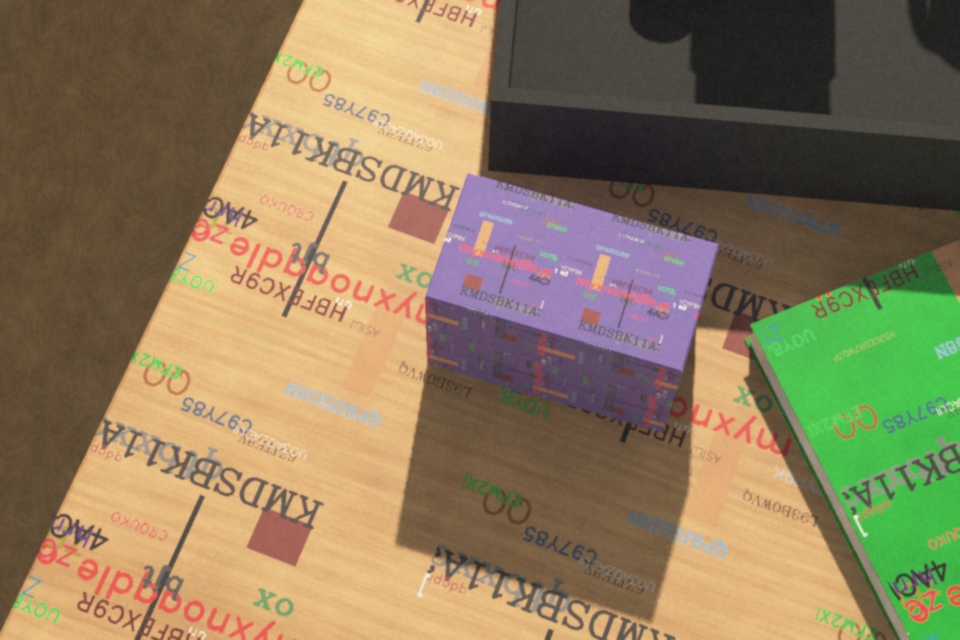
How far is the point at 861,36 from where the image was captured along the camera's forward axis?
101.0 centimetres

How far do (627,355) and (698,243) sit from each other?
0.202ft

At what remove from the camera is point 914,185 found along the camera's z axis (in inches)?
37.66

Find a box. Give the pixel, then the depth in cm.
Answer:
(566, 301), 86.7 cm

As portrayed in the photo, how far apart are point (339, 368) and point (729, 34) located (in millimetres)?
262

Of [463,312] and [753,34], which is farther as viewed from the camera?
[753,34]

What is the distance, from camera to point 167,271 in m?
1.58

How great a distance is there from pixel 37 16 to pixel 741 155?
43.7cm

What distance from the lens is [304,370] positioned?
94.5 centimetres

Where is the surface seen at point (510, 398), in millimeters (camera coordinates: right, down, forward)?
(14, 37, 941)

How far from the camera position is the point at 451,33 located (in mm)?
1010

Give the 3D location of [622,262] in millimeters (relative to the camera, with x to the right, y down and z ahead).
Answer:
(62, -25, 874)

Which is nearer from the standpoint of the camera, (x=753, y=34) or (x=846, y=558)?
(x=846, y=558)

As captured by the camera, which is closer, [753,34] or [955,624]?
[955,624]

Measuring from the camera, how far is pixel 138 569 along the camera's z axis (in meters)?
0.91

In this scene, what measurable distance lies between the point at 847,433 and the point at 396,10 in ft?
1.02

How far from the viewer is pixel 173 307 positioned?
37.61 inches

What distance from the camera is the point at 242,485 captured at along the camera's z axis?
924 millimetres
